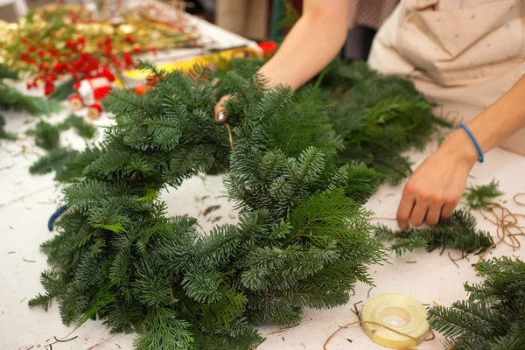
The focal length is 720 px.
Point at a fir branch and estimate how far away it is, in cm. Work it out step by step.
Position in the image: (439, 236)
Edges: (375, 237), (489, 234)
Apparent span = sqrt((489 - 375)**2 + (237 - 234)**2) = 114 px
Physical span ~ 15.9 cm
Depth = focal length * physical span / apparent span = 720 * 15.9 / 114 = 100.4 cm
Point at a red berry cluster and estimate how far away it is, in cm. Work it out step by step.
Position in the image: (74, 61)
Edges: (22, 59), (155, 52)
Apparent span = sqrt((155 - 22)**2 + (59 - 52)**2) = 133 px
Physical span ~ 26.9 cm
Depth = focal length * physical span / apparent span = 720 * 26.9 / 133 = 145.6 cm
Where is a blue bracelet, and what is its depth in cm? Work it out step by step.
Position in the image: (474, 142)
Edges: (464, 124), (483, 160)
Apparent span = sqrt((483 - 464)**2 + (160 - 124)**2) = 41 px
Physical span ~ 5.8 cm
Depth = focal length * physical span / apparent span = 720 * 5.8 / 41 = 101.9 cm
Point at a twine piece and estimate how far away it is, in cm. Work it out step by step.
Position in the image: (225, 122)
Edges: (220, 112), (233, 148)
Apparent span = sqrt((233 - 220)**2 + (148 - 112)**2) = 38 px
Physical span ~ 5.3 cm
Depth = focal length * physical span / apparent span = 720 * 5.3 / 38 = 100.4 cm
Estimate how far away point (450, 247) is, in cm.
100.6
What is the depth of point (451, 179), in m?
1.011
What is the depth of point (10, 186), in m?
1.155
